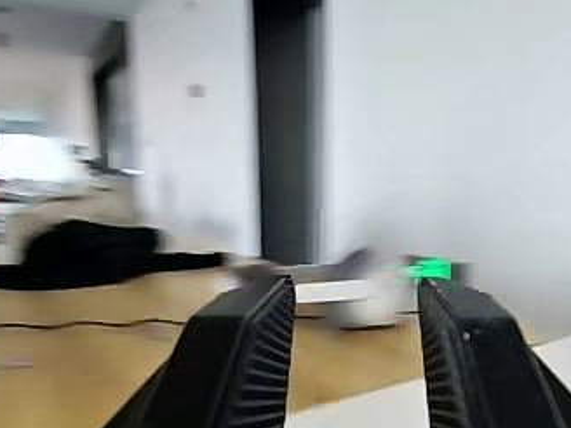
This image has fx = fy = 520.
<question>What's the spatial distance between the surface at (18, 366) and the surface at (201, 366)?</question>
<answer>roughly 64.8 cm</answer>
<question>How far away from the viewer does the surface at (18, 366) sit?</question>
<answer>roughly 62.9 cm</answer>
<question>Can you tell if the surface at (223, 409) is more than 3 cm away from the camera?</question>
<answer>yes</answer>
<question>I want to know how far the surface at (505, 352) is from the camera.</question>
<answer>roughly 6.3 cm</answer>
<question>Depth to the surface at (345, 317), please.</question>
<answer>roughly 73.2 cm</answer>
